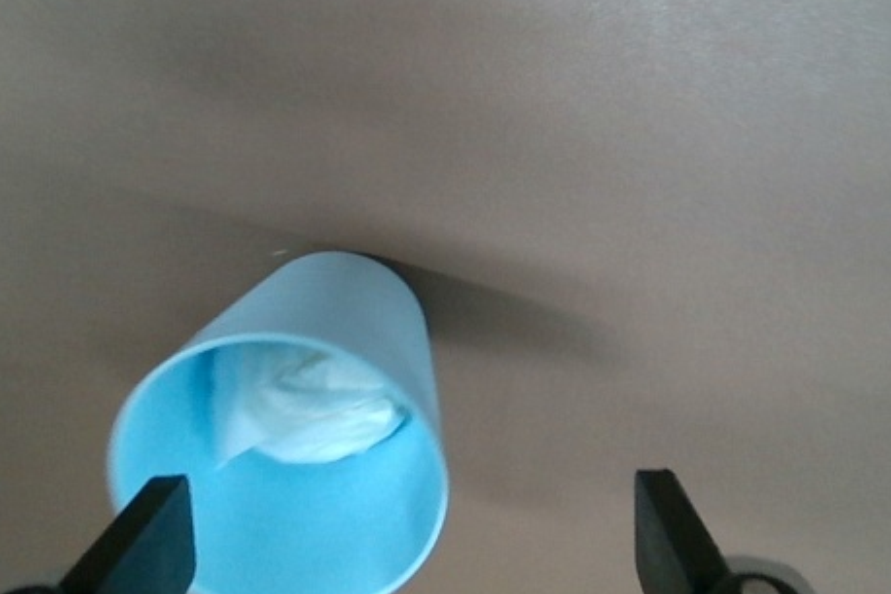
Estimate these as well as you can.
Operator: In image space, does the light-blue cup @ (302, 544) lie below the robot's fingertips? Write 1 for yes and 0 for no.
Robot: 1
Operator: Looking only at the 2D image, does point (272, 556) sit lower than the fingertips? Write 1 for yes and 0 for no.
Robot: 1
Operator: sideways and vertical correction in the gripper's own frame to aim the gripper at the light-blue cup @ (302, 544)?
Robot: left by 32mm / down by 32mm
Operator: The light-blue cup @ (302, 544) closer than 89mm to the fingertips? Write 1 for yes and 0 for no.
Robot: 1
